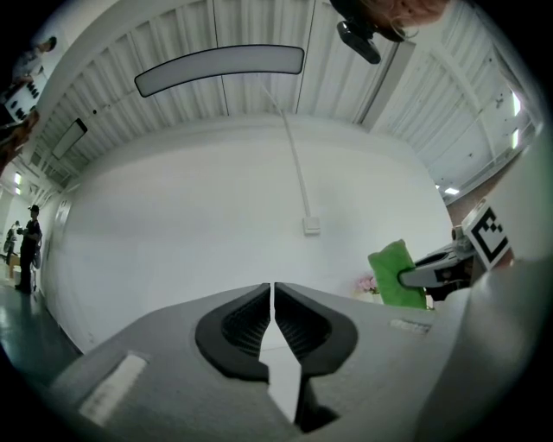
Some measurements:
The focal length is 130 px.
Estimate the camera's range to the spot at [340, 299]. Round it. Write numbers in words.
seven centimetres
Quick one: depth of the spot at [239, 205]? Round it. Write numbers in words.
seventy-three centimetres
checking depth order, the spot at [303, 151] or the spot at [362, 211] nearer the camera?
the spot at [362, 211]
